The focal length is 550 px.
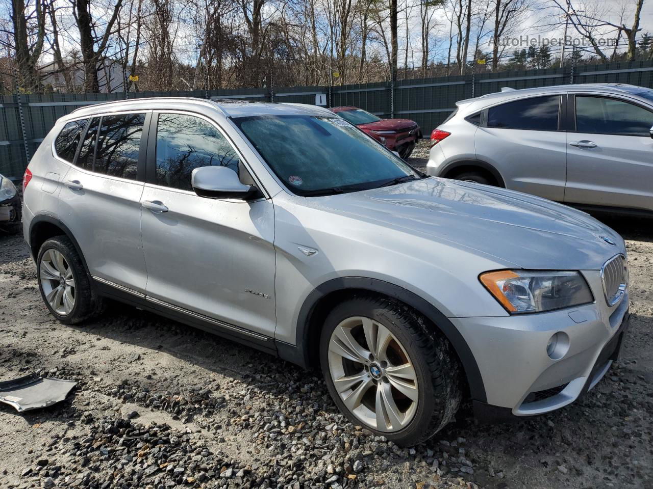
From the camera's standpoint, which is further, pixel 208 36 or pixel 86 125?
pixel 208 36

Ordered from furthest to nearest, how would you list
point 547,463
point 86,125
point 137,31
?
point 137,31 > point 86,125 > point 547,463

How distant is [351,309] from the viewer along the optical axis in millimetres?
2707

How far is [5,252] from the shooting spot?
6.99m

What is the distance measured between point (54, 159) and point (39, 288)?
1.12m

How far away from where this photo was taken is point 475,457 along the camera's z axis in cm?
271

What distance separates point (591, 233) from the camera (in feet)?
9.77

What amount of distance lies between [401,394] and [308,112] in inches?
86.0

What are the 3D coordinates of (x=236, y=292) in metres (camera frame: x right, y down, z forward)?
(-0.52, 0.28, 3.17)

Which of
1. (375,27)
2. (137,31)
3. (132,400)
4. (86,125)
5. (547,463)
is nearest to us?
(547,463)

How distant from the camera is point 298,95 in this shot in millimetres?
19453

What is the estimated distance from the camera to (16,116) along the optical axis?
13.1 meters

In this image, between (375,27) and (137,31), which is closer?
(137,31)

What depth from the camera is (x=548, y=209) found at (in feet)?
10.9

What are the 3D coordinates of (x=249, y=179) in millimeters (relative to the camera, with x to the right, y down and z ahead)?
(-445, -380, 3174)

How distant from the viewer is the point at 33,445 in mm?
2861

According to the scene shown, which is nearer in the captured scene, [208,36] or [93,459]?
[93,459]

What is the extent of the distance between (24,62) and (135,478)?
19.4 metres

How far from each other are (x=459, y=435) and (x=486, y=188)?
171cm

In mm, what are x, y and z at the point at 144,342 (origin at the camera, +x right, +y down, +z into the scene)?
(-1384, 747, 4164)

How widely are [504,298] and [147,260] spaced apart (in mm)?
2341

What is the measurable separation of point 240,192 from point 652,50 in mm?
22812

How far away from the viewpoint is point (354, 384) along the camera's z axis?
2873 millimetres
